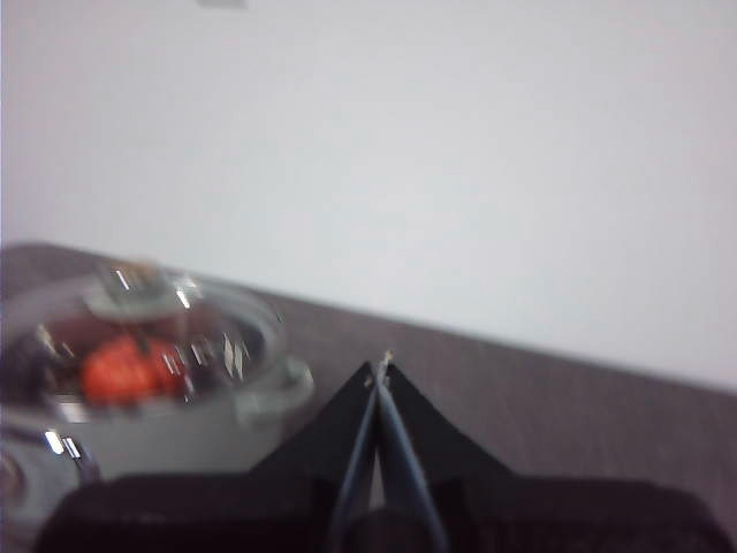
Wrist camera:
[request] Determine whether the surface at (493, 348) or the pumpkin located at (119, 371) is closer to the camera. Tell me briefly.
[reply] The pumpkin located at (119, 371) is closest.
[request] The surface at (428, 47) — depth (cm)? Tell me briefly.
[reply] The camera is 69.6 cm from the surface at (428, 47).
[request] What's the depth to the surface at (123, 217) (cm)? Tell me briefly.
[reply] Roughly 94.2 cm from the viewpoint.
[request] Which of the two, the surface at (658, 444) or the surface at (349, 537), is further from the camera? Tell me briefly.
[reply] That would be the surface at (658, 444).
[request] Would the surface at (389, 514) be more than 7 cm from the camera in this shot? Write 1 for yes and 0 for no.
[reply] 1
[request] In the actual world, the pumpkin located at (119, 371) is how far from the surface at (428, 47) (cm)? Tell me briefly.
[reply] They're about 54.4 cm apart.
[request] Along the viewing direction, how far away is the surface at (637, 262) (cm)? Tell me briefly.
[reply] Estimated at 72.5 cm.
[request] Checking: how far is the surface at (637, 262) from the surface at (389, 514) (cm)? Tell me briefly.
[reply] My estimate is 71.0 cm.
